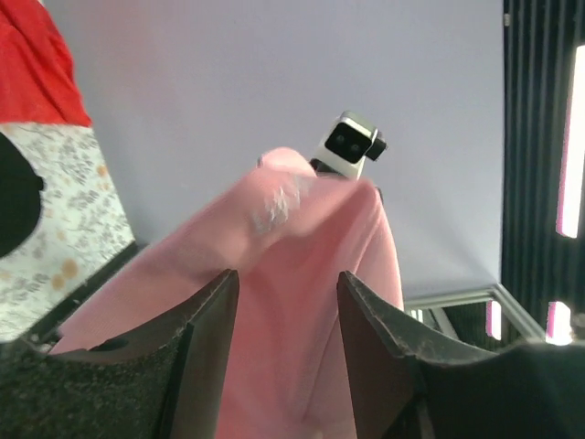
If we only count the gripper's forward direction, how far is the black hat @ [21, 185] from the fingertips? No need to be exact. 6in
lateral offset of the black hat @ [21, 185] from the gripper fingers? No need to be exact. 10in left
